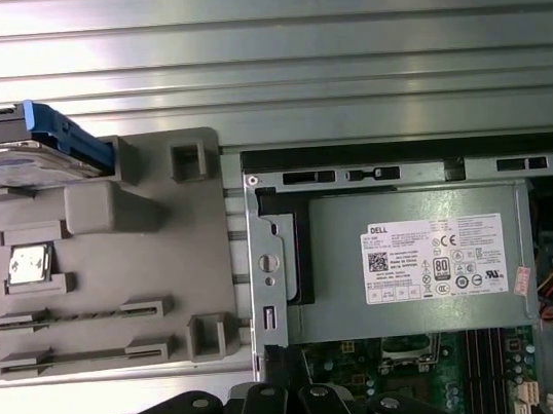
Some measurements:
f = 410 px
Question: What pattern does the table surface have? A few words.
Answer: Long parallel grooves

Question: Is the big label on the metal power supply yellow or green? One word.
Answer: White

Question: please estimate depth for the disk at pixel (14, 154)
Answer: 231 mm

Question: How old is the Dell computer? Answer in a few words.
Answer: Can't tell from the photo

